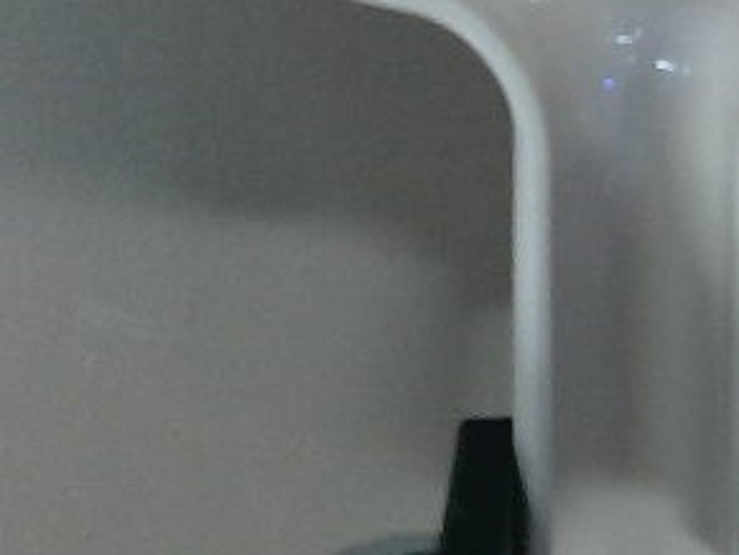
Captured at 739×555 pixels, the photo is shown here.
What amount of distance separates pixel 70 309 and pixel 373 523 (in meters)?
0.070

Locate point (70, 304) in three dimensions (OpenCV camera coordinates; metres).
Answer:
(-0.055, 0.005, 0.231)

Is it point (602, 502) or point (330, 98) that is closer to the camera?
point (602, 502)

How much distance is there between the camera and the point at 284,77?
8.46 inches

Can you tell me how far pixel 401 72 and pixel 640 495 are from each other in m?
0.092

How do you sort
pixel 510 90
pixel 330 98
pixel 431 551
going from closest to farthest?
pixel 431 551 < pixel 510 90 < pixel 330 98

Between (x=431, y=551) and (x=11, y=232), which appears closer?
(x=431, y=551)

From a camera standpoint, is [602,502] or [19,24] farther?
[19,24]

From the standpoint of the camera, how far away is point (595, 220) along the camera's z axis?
0.155 metres

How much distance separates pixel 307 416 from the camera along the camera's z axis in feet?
0.751

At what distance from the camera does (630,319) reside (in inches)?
6.11

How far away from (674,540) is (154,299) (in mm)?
114

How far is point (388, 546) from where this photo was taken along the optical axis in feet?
0.389

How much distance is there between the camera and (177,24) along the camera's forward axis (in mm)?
215

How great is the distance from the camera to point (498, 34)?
146 mm

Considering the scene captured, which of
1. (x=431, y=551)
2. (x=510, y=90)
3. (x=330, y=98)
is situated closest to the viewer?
(x=431, y=551)

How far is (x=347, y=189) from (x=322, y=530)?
0.221 feet

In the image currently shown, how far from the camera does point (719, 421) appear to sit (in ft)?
0.481

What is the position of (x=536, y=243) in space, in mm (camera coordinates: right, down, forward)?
(21, -4, 151)

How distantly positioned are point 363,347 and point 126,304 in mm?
45

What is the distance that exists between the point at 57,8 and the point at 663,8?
0.115 metres

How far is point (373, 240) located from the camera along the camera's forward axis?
0.219 m

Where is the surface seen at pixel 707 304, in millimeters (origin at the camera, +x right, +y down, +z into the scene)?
(44, 4, 150)
